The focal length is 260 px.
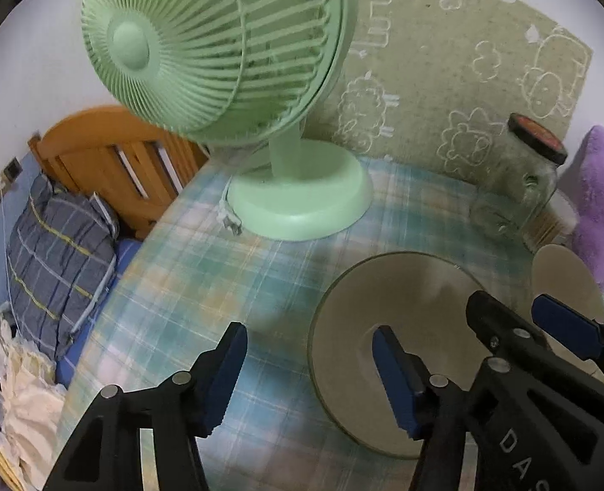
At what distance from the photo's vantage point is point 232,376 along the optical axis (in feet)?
0.299

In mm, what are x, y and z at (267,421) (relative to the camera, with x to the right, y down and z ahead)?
(-27, 129, 159)

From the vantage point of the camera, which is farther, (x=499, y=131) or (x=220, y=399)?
(x=499, y=131)

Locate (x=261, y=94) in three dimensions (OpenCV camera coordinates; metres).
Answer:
(-0.022, -0.079, 0.119)

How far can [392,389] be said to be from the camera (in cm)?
7.9

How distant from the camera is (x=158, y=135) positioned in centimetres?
38.6

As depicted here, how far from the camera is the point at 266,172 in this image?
295 millimetres

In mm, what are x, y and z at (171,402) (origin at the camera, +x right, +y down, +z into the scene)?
(-40, 46, 60)

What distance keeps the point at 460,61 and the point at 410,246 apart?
22.9 cm

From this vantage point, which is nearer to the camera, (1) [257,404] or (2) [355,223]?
(1) [257,404]

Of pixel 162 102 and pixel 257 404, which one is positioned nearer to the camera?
pixel 162 102

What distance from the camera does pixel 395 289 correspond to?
0.159 m

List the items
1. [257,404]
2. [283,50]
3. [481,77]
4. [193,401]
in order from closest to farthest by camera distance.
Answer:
[193,401]
[283,50]
[257,404]
[481,77]

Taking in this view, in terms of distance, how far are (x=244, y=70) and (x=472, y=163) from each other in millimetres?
327

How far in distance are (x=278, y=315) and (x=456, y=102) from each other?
1.033 feet

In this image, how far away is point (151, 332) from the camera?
204 millimetres

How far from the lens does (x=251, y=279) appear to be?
0.769ft

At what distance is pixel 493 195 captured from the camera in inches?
8.17

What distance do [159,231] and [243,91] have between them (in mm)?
227

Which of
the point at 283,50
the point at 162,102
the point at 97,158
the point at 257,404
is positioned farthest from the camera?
the point at 97,158

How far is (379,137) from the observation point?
0.323m

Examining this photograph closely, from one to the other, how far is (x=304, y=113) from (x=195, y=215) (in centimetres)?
20.4

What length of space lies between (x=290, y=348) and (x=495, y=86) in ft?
1.181
